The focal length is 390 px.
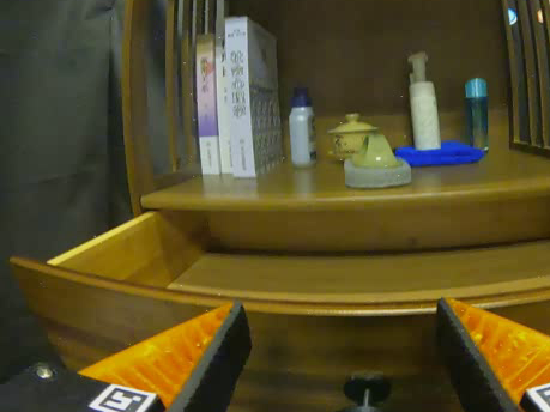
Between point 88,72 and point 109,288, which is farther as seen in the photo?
point 88,72

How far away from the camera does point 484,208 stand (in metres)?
0.456

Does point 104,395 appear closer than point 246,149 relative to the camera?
Yes

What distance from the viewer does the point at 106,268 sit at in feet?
1.154

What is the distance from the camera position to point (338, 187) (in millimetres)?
448

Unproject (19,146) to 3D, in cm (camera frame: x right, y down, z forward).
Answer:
(-65.4, -13.3, 83.3)

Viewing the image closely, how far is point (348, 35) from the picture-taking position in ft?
2.138

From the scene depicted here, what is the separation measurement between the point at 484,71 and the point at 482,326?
0.665 meters

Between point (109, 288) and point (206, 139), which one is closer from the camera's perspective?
point (109, 288)

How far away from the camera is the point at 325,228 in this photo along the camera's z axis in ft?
1.704

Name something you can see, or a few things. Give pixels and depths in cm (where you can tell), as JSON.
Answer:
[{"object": "drawer", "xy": [386, 317]}, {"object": "blue cloth", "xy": [440, 153], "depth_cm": 52.5}]

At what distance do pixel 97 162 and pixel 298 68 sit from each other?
0.658 m

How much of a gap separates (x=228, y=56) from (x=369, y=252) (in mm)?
365

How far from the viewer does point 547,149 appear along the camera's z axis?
0.475 metres

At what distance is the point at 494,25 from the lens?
0.574m

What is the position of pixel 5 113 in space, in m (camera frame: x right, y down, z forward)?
(-0.691, -0.220, 0.790)

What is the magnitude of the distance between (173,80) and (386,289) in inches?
16.16

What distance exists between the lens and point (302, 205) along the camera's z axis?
40.4 cm
